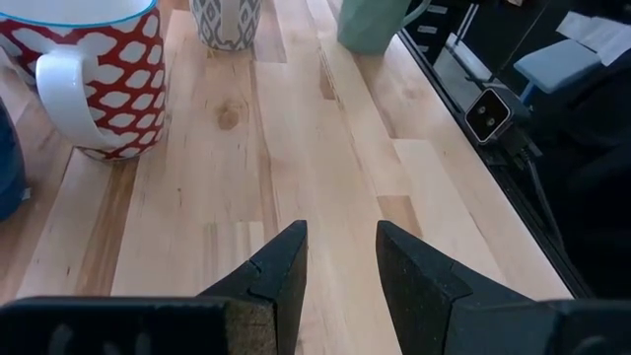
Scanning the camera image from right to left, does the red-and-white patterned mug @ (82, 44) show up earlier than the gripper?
No.
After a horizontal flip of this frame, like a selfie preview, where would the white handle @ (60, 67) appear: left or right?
Right.
